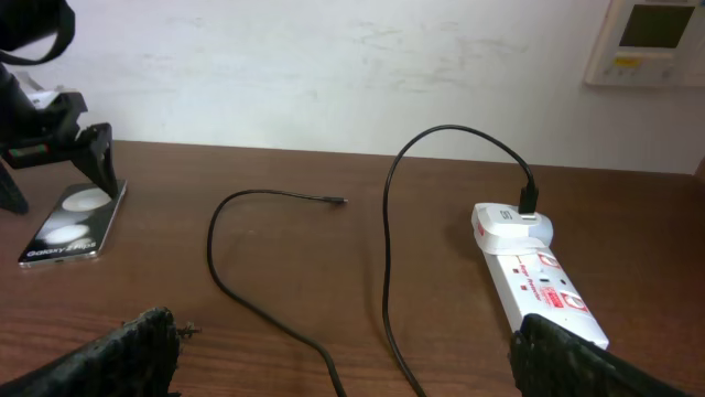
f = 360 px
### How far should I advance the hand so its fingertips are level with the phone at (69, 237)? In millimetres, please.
257

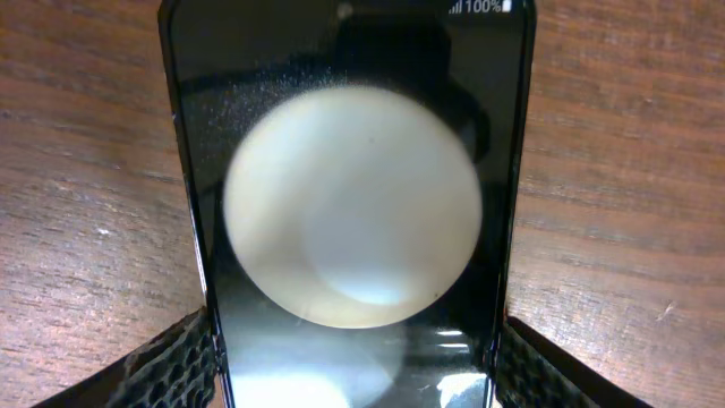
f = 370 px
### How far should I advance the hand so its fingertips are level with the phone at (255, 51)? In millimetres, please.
14

